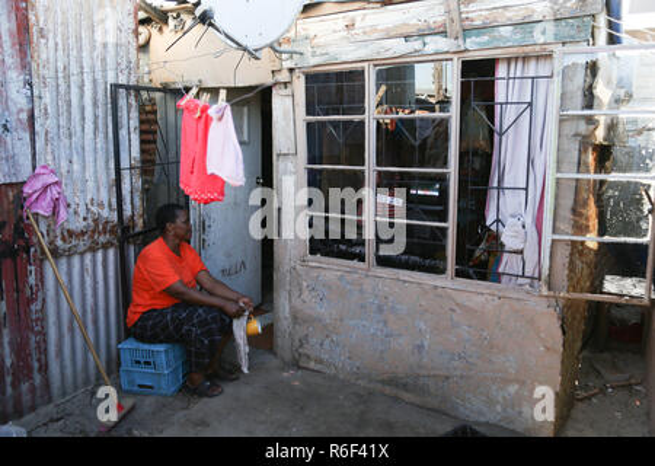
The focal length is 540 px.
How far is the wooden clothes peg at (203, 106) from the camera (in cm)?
450.2
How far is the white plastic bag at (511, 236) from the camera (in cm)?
410.9
